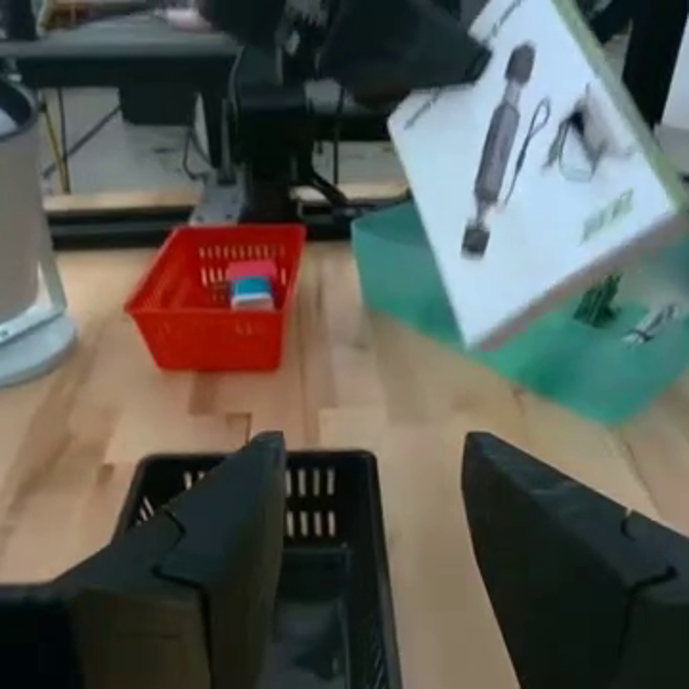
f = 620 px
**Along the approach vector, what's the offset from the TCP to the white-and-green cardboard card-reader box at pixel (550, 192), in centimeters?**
10.7 cm.

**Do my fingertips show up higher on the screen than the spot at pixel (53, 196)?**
No.

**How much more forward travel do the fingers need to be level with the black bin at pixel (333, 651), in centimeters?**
10.6 cm.

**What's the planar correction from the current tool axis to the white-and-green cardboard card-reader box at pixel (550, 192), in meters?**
0.063 m to the right / 0.035 m up.

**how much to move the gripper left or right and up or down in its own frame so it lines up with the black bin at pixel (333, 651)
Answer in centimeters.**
0.4 cm to the left / 15.5 cm down.

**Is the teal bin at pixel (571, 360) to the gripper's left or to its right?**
Right.

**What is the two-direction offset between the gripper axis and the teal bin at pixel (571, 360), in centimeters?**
14.5 cm to the right / 8.1 cm down.

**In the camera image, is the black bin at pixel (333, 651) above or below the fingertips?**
Below.

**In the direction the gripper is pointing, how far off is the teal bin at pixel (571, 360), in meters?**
0.262 m.

